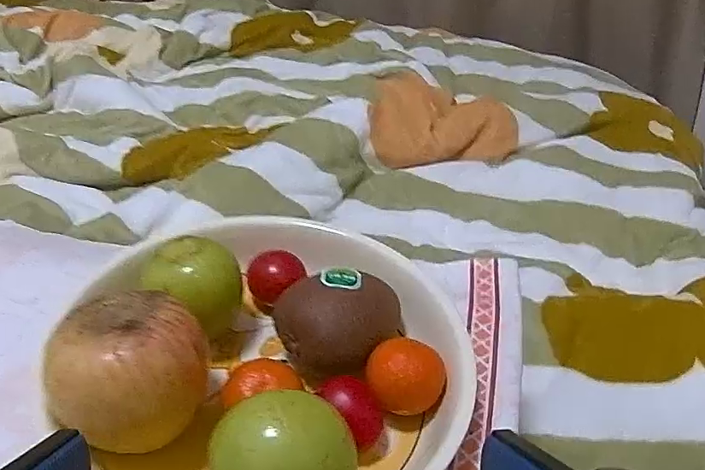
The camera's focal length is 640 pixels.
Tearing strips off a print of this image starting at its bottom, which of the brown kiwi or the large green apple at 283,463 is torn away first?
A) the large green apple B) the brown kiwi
A)

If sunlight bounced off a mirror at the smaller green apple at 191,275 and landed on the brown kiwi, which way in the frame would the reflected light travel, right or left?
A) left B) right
B)

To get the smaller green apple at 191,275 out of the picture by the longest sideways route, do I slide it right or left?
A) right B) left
A)

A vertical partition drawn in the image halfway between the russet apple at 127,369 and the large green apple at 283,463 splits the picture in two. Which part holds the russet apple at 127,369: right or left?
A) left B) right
A)

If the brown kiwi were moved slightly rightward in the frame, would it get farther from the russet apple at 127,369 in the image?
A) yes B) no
A)

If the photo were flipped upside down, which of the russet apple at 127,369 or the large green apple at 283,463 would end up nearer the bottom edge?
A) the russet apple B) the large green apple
A)

